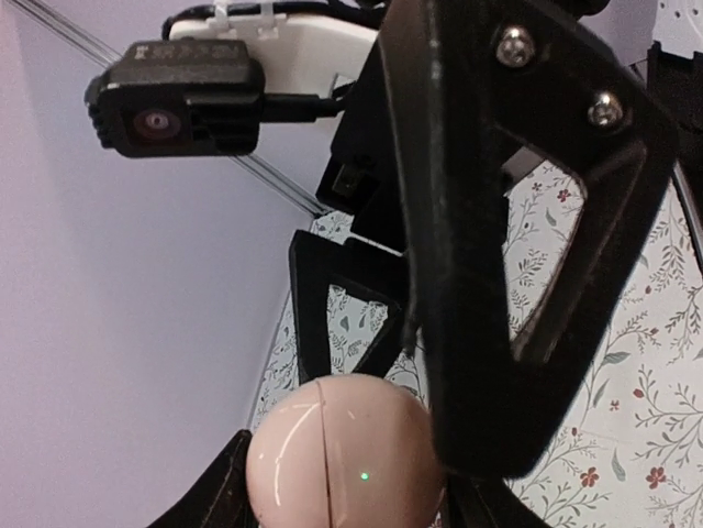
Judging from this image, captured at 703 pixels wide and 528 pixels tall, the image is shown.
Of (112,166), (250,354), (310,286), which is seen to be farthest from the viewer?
(250,354)

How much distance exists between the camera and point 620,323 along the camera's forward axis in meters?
0.298

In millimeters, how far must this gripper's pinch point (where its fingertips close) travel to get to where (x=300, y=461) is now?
27

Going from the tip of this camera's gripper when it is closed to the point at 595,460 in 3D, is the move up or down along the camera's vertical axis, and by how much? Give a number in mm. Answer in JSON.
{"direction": "down", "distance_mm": 129}

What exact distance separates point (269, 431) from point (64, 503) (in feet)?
2.167

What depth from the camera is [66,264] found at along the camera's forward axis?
0.509 m

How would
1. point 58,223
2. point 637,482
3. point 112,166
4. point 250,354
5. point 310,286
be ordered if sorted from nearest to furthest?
point 310,286
point 637,482
point 58,223
point 112,166
point 250,354

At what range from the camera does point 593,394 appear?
0.287 meters

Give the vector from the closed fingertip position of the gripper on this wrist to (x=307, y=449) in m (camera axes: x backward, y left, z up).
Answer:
(0.021, 0.009, 0.011)

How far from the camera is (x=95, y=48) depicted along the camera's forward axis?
0.571 metres

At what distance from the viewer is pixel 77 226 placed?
533 mm

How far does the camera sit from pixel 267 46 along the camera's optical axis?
0.325 ft

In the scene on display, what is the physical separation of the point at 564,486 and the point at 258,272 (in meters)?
0.669

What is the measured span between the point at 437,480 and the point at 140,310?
2.121 feet

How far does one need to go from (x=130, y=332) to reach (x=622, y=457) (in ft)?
2.302

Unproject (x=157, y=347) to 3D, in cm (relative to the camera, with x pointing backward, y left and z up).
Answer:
(-59.5, 33.8, -15.6)

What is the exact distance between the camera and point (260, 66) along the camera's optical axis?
0.096m

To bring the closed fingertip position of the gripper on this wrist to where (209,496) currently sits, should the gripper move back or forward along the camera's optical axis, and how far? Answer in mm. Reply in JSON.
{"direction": "back", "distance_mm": 33}

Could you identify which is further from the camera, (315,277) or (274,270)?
(274,270)

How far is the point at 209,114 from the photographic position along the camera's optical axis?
99 millimetres

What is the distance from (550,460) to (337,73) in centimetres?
36.0

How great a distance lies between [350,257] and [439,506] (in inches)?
4.18

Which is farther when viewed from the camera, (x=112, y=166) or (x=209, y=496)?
(x=112, y=166)

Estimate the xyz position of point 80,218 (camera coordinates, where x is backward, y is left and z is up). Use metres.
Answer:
(-0.539, 0.468, 0.071)

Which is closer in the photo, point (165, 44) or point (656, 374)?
point (165, 44)

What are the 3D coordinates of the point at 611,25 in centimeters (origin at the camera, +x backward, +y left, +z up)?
(-36.8, -37.1, 32.9)

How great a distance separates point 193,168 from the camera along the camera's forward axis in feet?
2.357
